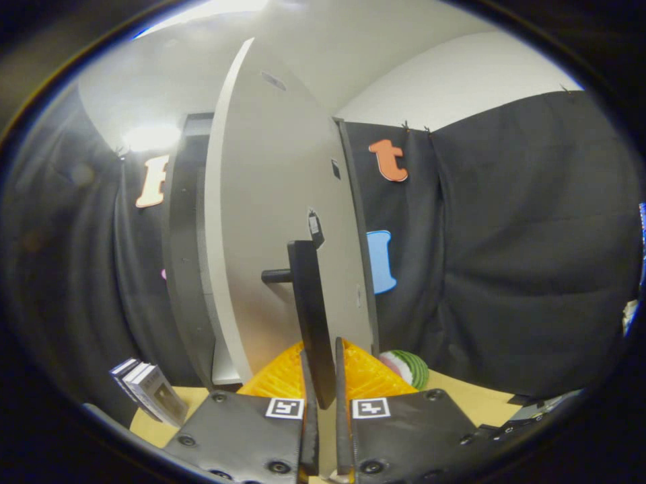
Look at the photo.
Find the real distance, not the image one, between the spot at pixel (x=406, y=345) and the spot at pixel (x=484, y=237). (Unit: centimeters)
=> Approx. 23.1 centimeters
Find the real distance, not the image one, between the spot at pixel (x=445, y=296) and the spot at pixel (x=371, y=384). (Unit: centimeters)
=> Approx. 29.9 centimeters
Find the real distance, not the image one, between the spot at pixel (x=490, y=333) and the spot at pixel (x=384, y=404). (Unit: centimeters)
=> Approx. 30.8 centimeters
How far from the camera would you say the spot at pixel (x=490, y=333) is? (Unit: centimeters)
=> Approx. 23.4 centimeters
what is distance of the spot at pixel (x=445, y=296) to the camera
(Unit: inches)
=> Approx. 12.3 inches
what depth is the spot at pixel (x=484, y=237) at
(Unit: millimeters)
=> Approx. 270 millimeters
